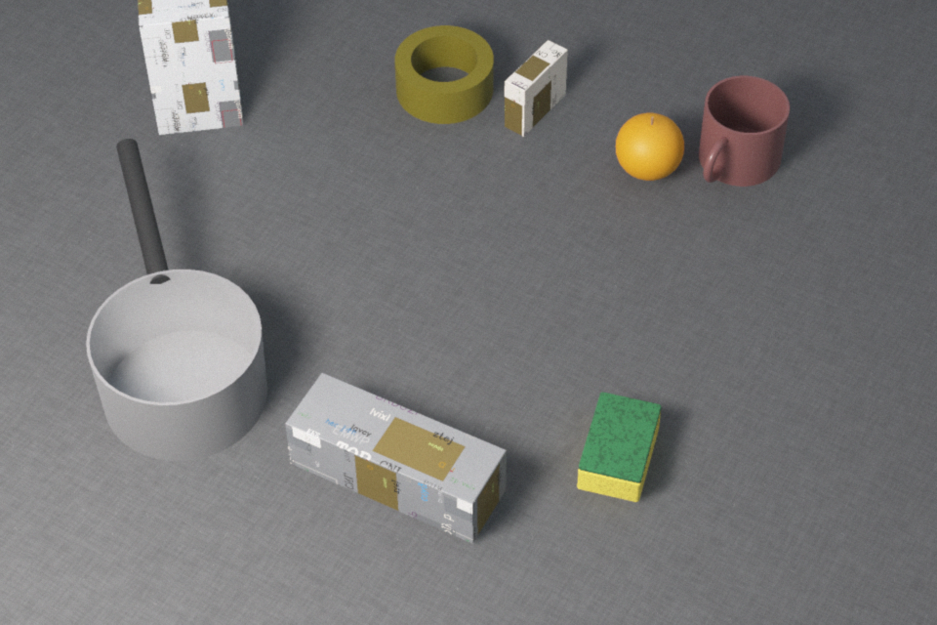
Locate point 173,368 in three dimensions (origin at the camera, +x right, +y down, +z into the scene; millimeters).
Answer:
(-301, 57, 1981)

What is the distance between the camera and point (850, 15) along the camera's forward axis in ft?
7.612

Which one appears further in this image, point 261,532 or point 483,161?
point 483,161

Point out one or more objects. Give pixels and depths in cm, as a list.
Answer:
- pot (175,349): 199.7 cm
- sponge (619,446): 187.3 cm

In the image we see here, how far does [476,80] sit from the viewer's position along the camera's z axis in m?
2.184

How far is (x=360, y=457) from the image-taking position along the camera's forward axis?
6.019 feet

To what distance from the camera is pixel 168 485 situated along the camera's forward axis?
1.894 metres

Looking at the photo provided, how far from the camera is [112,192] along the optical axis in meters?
2.143

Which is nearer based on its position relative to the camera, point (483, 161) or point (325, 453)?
point (325, 453)

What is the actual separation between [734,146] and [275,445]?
597 mm

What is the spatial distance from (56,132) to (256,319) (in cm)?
44.3

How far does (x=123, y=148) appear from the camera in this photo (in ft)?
6.612

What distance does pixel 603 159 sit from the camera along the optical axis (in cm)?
217.1

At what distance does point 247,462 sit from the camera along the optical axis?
191.1cm

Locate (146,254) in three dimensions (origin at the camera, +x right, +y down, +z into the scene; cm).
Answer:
(-32.4, -5.8, 195.6)

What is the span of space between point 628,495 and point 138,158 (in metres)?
0.616

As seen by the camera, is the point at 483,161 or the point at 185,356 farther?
the point at 483,161

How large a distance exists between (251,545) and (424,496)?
173 millimetres
